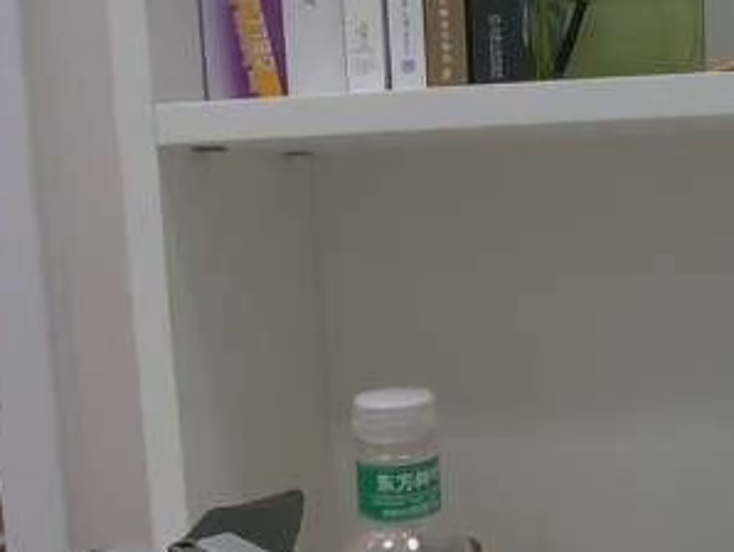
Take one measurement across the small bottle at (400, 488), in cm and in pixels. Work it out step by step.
Real size ≈ 4.1 cm
Edge pixels: (356, 486), (442, 491)
Apparent size = √((442 − 356)² + (491 − 486)²) = 86 px
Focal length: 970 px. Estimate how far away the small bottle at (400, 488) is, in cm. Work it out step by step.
Depth = focal length × real size / apparent size = 970 × 4.1 / 86 = 46.2 cm
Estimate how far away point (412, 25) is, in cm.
46.3
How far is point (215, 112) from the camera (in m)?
0.426
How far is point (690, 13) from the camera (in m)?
0.502
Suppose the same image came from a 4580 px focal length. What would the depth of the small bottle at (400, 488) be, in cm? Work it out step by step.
Depth = focal length × real size / apparent size = 4580 × 4.1 / 86 = 218.3 cm
